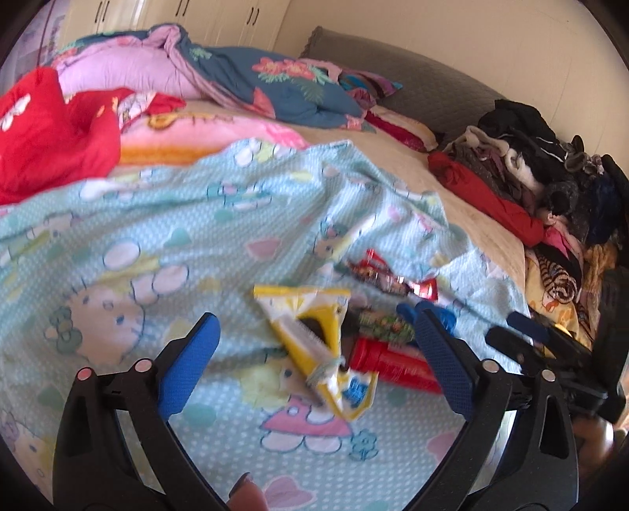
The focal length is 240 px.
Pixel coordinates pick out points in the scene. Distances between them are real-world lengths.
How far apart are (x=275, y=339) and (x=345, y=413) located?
0.236 feet

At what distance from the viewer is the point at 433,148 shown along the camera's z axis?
1.126 m

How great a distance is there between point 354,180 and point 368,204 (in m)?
0.105

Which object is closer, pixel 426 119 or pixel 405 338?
pixel 405 338

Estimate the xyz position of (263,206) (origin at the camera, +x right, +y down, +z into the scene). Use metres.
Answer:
(-0.059, -0.051, 0.277)

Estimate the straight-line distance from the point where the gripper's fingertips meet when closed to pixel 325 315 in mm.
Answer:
34

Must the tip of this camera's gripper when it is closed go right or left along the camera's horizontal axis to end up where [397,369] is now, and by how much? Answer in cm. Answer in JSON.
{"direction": "right", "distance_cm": 6.3}

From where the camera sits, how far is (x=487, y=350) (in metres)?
0.220

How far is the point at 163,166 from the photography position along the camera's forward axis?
263 millimetres

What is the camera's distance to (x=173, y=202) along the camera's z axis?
221 mm

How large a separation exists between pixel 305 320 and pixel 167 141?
0.301 m

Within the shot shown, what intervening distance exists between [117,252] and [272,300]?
0.486 ft

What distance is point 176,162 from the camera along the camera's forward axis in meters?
0.276

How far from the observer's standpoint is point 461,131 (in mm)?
1110

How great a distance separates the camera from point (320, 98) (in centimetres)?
69.3

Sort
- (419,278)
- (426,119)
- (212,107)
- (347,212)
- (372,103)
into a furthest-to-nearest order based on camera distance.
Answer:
(426,119), (372,103), (212,107), (347,212), (419,278)

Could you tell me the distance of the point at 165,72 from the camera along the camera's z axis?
548 mm

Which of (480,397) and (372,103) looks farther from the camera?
(372,103)

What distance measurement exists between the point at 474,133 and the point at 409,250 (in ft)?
2.762

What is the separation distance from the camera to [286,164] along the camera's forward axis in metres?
0.316

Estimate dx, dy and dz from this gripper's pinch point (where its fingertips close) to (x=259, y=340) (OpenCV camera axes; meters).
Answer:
(-0.038, 0.029, 0.028)

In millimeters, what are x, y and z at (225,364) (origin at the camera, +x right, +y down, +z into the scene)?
(-59, 76, 140)

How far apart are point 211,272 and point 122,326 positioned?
90 mm

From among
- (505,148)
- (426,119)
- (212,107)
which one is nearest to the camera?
(212,107)

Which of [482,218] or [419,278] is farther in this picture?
[482,218]

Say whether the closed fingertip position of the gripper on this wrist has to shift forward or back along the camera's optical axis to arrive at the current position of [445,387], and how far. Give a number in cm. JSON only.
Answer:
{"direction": "back", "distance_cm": 5.8}

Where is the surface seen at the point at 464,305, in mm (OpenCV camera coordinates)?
(199, 74, 272)
